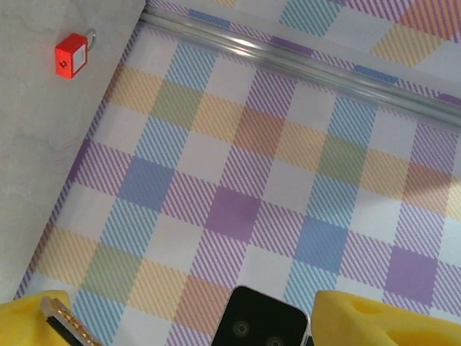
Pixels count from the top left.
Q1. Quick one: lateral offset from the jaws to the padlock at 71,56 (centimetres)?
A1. Left by 13.9 cm.

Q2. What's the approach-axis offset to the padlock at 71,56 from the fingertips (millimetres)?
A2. 379 mm.

